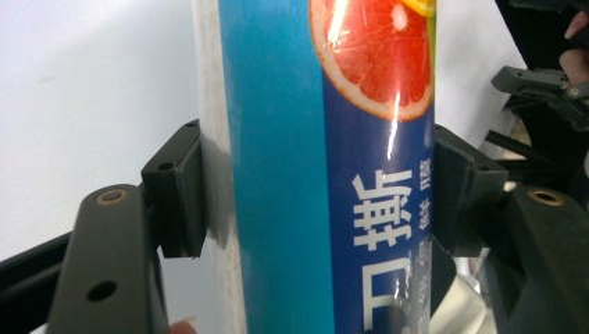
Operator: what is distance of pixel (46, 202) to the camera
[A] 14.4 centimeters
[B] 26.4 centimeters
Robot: A
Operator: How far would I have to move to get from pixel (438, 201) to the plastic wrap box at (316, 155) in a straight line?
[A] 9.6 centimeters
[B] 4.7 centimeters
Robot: B
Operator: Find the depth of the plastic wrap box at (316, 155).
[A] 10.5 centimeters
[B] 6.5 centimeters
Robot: B
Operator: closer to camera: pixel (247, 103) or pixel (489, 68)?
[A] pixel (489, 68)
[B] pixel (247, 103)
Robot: B
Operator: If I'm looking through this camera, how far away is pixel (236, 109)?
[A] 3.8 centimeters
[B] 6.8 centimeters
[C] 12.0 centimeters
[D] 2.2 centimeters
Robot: B
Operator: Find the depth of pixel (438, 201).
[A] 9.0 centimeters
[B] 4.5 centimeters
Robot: A
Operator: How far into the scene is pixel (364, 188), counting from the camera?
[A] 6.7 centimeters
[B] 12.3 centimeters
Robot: A
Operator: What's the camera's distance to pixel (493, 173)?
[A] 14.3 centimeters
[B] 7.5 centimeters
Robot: B
